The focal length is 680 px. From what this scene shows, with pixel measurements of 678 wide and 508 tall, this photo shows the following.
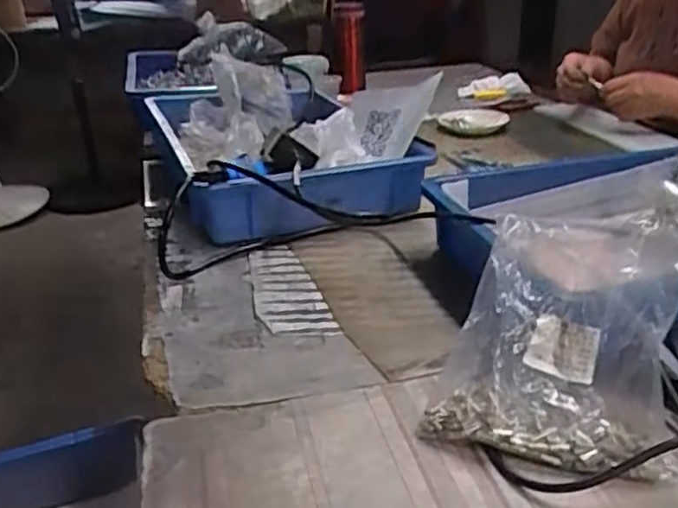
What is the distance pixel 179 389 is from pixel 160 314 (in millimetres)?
130

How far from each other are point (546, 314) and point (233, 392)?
238 millimetres

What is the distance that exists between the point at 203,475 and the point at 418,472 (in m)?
0.140

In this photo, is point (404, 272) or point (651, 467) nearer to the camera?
point (651, 467)

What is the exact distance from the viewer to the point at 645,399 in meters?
0.435

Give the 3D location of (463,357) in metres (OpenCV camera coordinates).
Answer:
(0.090, 0.075, 0.491)

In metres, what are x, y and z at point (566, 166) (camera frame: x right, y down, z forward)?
(0.254, -0.098, 0.758)

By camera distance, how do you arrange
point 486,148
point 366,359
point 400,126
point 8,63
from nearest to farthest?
1. point 366,359
2. point 400,126
3. point 486,148
4. point 8,63

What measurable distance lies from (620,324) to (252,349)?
0.287 metres

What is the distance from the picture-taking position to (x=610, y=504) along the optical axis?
1.363ft

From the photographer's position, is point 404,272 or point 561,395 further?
point 404,272

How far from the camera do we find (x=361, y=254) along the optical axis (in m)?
0.721

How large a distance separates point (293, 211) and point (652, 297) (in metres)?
0.384

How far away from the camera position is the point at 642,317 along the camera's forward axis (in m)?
0.445

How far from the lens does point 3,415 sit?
59.30 inches

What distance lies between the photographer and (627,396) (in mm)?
446

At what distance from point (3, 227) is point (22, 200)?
0.392 feet

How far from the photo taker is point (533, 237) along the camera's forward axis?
50.2 cm

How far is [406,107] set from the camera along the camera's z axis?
873 mm

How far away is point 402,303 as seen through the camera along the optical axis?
64.0cm

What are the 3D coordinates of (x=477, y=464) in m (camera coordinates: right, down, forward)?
(0.091, 0.138, 0.447)

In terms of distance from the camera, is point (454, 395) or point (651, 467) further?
point (454, 395)

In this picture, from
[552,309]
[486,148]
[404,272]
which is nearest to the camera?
[552,309]
